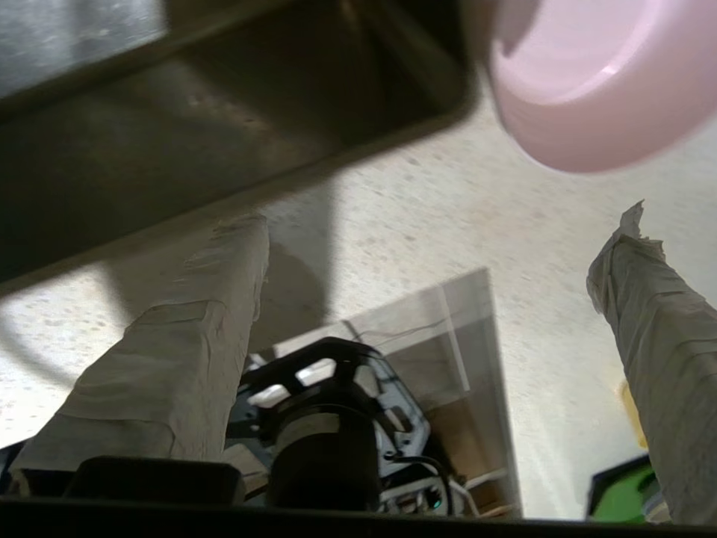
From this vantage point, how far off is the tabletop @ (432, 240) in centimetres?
26.7 cm

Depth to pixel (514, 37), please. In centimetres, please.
20.7 cm

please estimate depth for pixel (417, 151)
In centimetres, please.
23.1 cm

